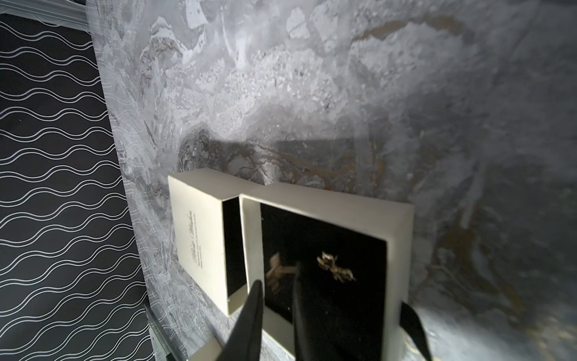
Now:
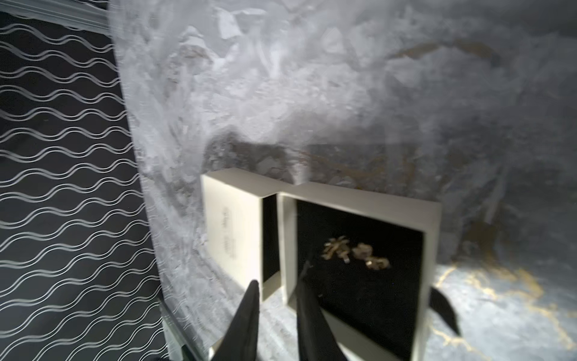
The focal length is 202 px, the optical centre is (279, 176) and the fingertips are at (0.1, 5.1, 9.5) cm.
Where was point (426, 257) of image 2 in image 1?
[390, 269]
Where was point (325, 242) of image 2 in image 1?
[290, 250]
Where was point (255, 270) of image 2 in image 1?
[222, 281]
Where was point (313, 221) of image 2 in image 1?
[277, 227]
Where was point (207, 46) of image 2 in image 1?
[176, 38]
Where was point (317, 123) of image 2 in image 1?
[284, 117]
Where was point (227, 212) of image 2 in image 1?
[192, 216]
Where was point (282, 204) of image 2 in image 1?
[243, 207]
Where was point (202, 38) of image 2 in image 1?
[171, 30]
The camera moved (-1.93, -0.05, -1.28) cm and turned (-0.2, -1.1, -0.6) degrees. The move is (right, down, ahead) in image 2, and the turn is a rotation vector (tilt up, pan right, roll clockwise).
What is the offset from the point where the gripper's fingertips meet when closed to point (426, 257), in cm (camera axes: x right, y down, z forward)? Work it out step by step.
In image 1: (390, 269)
Lens distortion: small
With the camera's turn undone = (390, 269) rotated by (0.2, 1.1, 0.6) degrees = (394, 270)
Disparity in x = 394 - 426 = -32 px
Pixels from centre = 394 - 279 = 115 px
Depth = (focal length × move right - pixels from centre × move ahead) / disparity = (202 × (-1.93) - 115 × (-1.28)) / (-32) = (-389.86 - (-147.2)) / (-32) = -242.66 / (-32) = 7.6 cm
Right of the camera ≈ 5.5 cm
Down from the camera ≈ 2.8 cm
Offset = (right, down, depth) - fingertips = (5.5, 2.8, 7.6) - (0.1, 5.1, 9.5) = (5.4, -2.3, -1.9) cm
Between the fingers? no
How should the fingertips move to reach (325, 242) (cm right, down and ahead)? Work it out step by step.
In image 1: (290, 250)
Lens distortion: small
With the camera's turn undone = (290, 250) rotated by (0.2, 1.1, 0.6) degrees = (293, 249)
Disparity in x = 293 - 325 = -32 px
Pixels from centre = 293 - 279 = 14 px
Depth = (focal length × move right - pixels from centre × move ahead) / disparity = (202 × (-1.93) - 14 × (-1.28)) / (-32) = (-389.86 - (-17.92)) / (-32) = -371.94 / (-32) = 11.6 cm
Right of the camera ≈ 2.6 cm
Down from the camera ≈ 3.5 cm
Offset = (right, down, depth) - fingertips = (2.6, 3.5, 11.6) - (0.1, 5.1, 9.5) = (2.5, -1.6, 2.1) cm
Between the fingers? no
